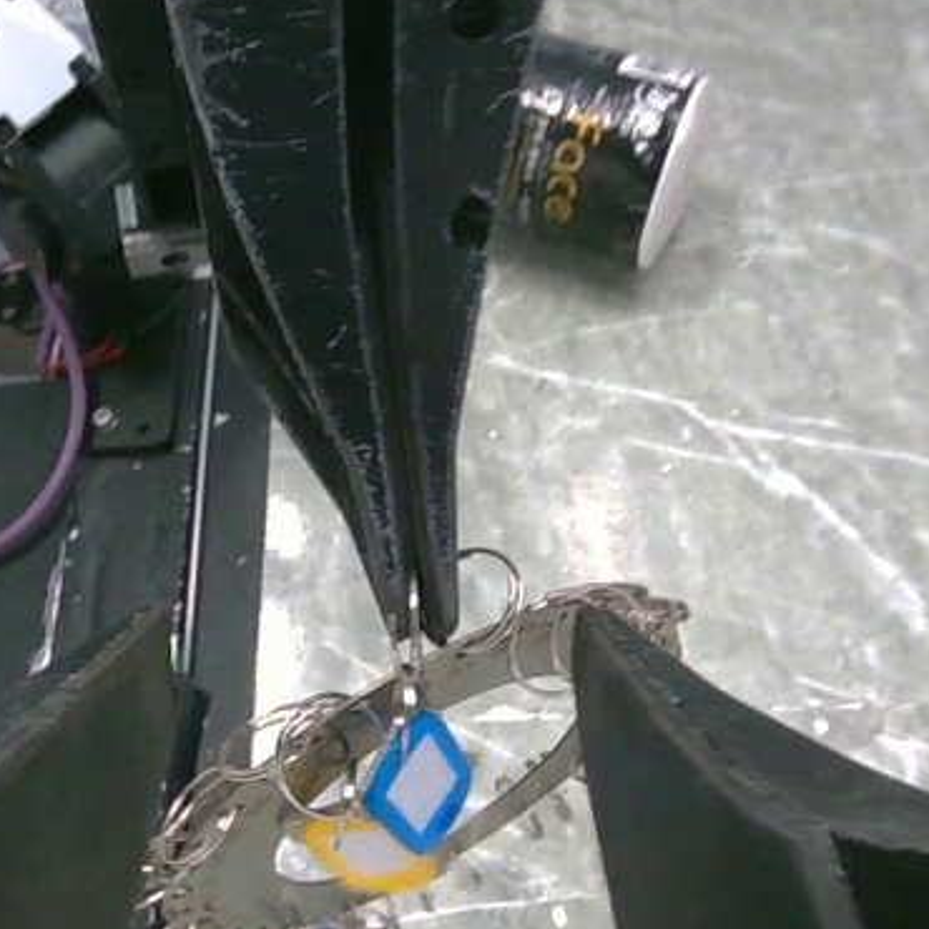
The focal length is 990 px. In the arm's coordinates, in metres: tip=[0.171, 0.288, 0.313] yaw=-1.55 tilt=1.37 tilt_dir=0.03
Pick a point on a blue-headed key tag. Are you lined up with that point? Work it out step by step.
Blue-headed key tag: pixel (423, 779)
Spot straight below the gripper: (397, 719)
Gap right in the picture ≈ 0.005 m
Gap up in the picture ≈ -0.011 m
Picture right, in the arm's axes = (cos(yaw), sin(yaw)) = (cos(-1.55), sin(-1.55)) = (0.021, -1.000)
Picture up, in the arm's axes = (-sin(yaw), cos(yaw)) = (1.000, 0.021)
Move = gap right * picture right + gap up * picture up = 0.005 * (0.021, -1.000) + (-0.011) * (1.000, 0.021) = (-0.011, -0.005) m
Goal = tip + move = (0.171, 0.288) + (-0.011, -0.005) = (0.160, 0.283) m
Length of the move = sqrt((-0.011)^2 + (-0.005)^2) = 0.012 m
Lined up (within 0.02 m)? 0.012 < 0.02, so yes
